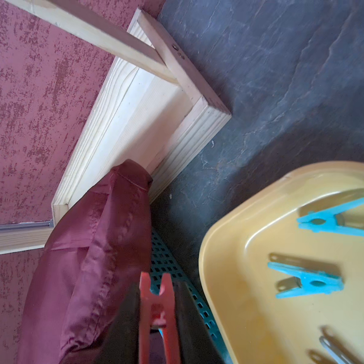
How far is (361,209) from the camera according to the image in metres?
0.184

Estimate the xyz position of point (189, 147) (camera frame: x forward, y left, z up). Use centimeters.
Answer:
(27.4, -0.8, 4.3)

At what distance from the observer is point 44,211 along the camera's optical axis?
760 millimetres

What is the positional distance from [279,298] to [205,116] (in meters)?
0.191

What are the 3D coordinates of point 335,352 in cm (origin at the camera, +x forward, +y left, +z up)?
(18.3, -12.0, -12.6)

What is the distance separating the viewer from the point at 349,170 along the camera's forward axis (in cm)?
13.9

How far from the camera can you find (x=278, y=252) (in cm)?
22.2

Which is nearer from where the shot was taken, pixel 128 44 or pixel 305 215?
pixel 305 215

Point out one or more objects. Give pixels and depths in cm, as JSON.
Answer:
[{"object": "red clothespin", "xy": [156, 314], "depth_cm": 7.4}]

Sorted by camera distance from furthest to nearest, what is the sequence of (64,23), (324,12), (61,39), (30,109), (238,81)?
(30,109)
(61,39)
(238,81)
(324,12)
(64,23)

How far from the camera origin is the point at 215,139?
10.99 inches

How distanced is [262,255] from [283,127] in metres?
0.126

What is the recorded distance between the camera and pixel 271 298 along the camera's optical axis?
22.4 cm

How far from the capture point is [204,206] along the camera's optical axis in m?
0.287

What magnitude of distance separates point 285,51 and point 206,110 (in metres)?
0.097

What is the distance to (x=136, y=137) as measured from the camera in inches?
15.39

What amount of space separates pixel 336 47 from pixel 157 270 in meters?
0.284

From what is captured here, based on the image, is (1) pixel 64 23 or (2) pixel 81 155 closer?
(1) pixel 64 23
